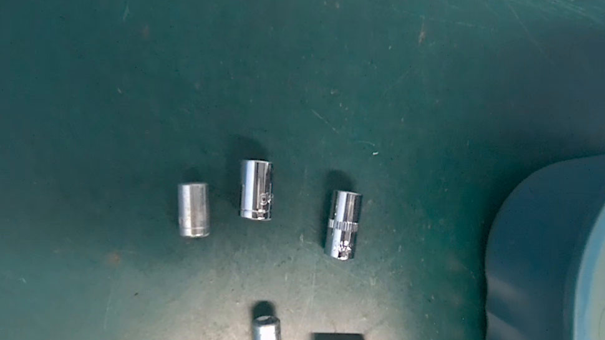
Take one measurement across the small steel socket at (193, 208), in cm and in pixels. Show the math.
Real span ≈ 1.9 cm
Edge pixels: (193, 183), (193, 238)
Span in the image = 238 − 183 = 55 px
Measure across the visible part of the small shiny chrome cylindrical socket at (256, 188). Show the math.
Real span ≈ 2.1 cm
Edge pixels: (256, 220), (257, 160)
Span in the image = √((257 − 256)² + (220 − 160)²) = 60 px
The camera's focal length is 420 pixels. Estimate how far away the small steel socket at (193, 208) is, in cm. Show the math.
Depth = focal length × real span / span in the image = 420 × 1.9 / 55 = 14.5 cm
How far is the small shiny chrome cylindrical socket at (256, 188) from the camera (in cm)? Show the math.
Depth = focal length × real span / span in the image = 420 × 2.1 / 60 = 14.7 cm
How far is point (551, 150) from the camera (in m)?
0.190
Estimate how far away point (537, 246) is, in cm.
14.7
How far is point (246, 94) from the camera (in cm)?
16.1
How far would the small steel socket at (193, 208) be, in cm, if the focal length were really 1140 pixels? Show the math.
Depth = focal length × real span / span in the image = 1140 × 1.9 / 55 = 39.4 cm
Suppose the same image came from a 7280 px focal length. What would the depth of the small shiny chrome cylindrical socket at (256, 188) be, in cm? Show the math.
Depth = focal length × real span / span in the image = 7280 × 2.1 / 60 = 254.8 cm
